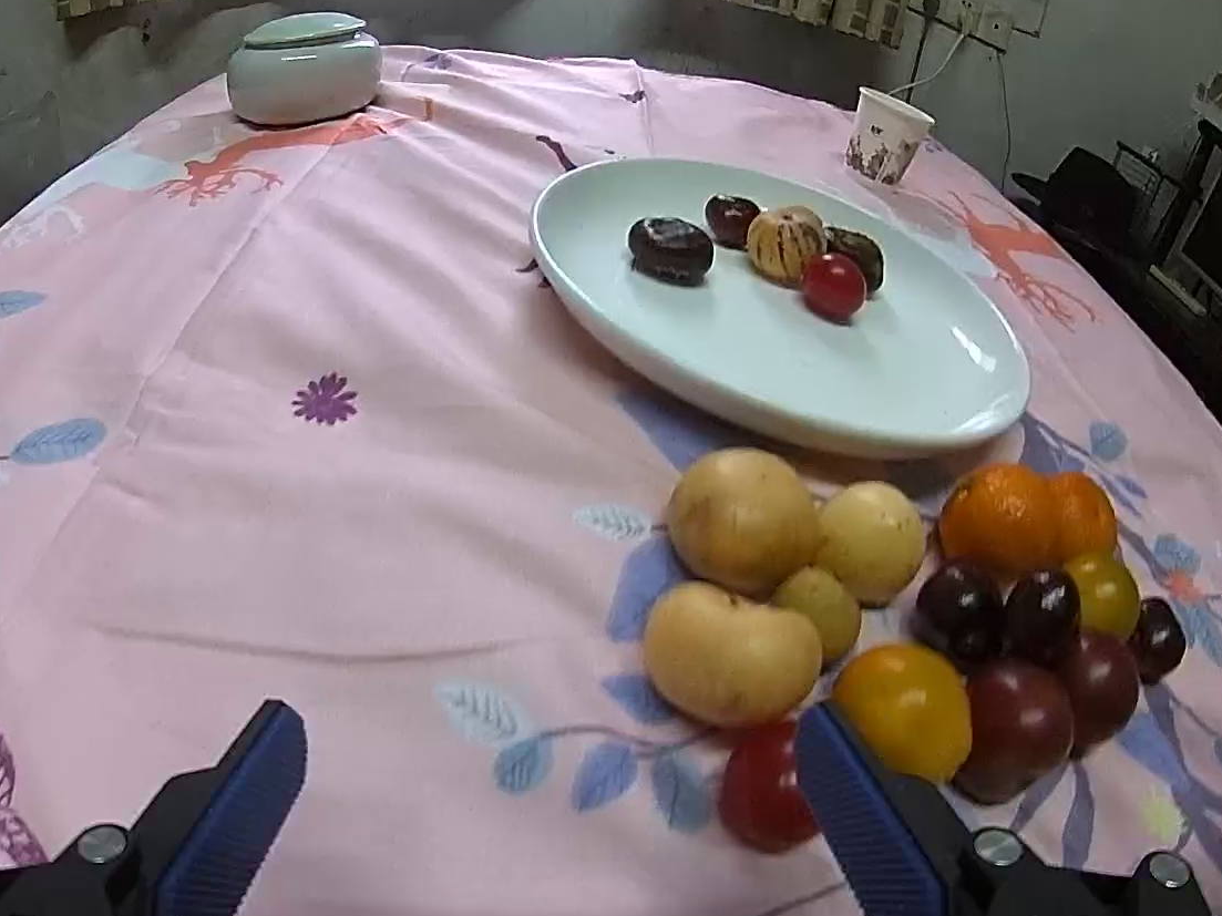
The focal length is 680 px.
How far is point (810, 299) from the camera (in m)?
0.314
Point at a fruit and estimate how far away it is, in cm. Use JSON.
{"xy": [728, 658], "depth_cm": 15.0}
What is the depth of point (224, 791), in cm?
8.3
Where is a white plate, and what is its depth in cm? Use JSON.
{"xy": [925, 373], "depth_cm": 29.5}
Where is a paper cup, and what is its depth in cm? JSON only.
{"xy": [889, 129], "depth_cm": 45.3}
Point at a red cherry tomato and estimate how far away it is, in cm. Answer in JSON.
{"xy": [766, 809], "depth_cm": 13.9}
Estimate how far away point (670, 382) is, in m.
0.234
